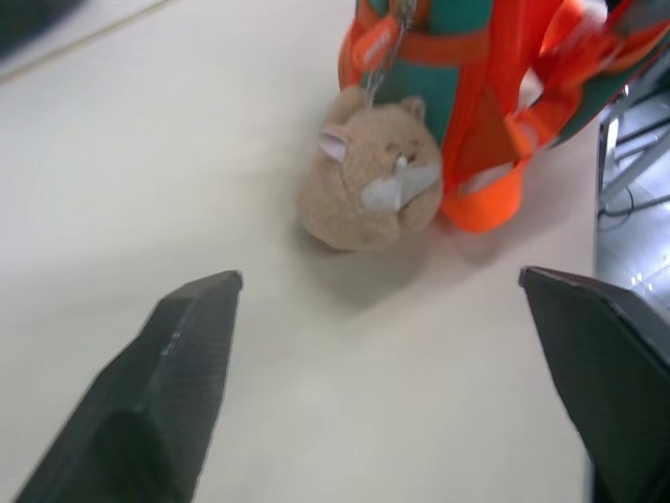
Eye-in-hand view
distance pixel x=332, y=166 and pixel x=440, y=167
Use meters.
I get 0.051m.
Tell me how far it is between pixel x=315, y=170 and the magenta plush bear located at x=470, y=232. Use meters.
I'd need a view that shows the magenta plush bear, and this one doesn't.
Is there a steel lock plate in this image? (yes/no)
no
